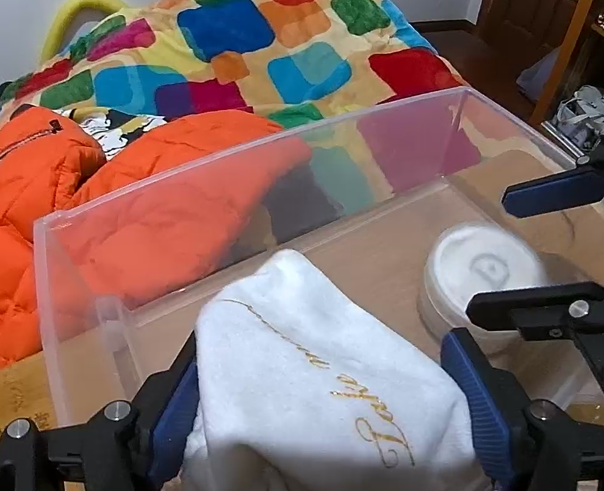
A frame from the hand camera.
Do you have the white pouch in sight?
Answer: yes
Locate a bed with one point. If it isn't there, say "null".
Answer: (269, 25)
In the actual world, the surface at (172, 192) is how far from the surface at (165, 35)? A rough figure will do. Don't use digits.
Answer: five hundred ninety-four millimetres
